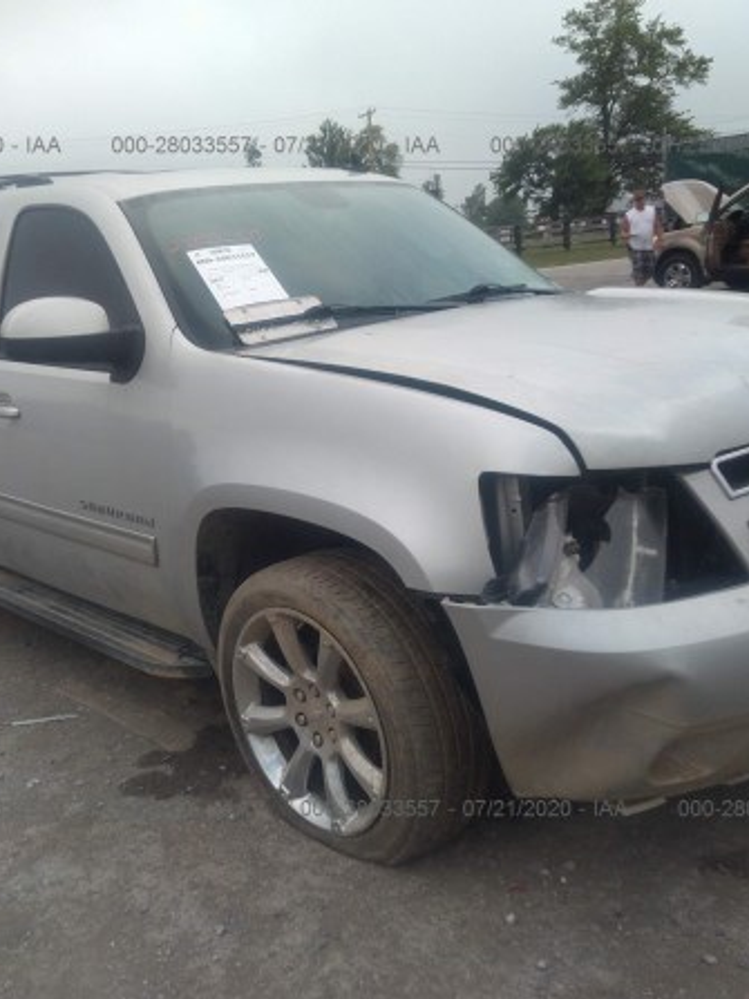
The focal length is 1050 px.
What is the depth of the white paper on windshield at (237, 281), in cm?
307.0
